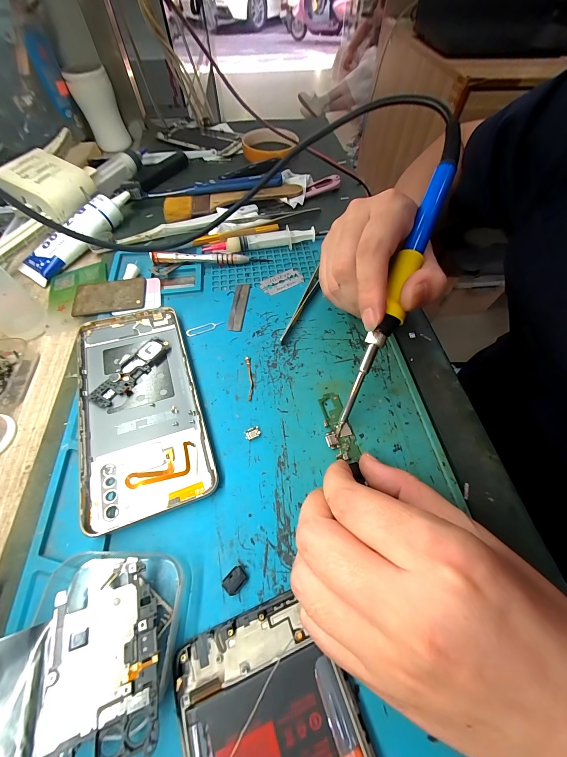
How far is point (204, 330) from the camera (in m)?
0.237
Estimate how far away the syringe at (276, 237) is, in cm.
28.6
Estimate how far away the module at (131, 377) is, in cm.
20.9
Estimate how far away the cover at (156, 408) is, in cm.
19.8
